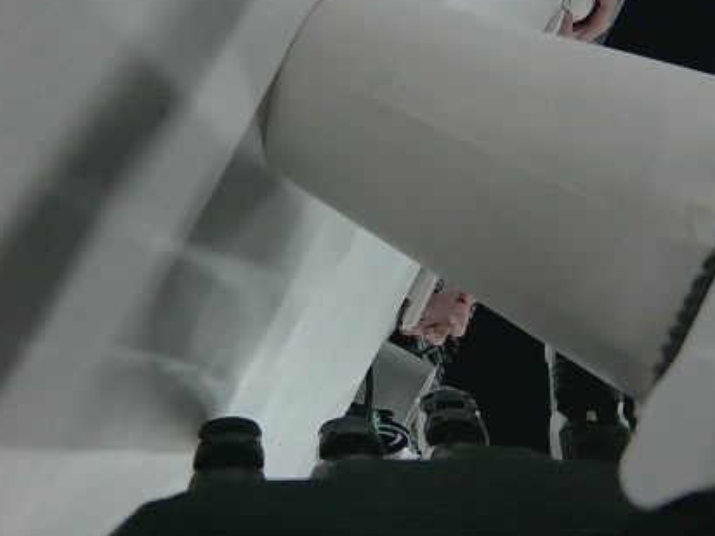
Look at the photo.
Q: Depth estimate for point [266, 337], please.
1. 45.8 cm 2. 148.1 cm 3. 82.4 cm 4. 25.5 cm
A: 4. 25.5 cm
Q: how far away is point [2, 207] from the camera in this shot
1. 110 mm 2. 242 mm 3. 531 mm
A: 1. 110 mm
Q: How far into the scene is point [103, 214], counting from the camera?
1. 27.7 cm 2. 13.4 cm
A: 2. 13.4 cm
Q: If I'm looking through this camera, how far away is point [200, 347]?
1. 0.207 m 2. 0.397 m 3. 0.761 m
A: 1. 0.207 m
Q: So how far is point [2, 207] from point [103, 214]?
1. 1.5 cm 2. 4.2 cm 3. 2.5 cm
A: 3. 2.5 cm
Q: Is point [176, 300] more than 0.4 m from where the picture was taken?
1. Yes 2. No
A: 2. No
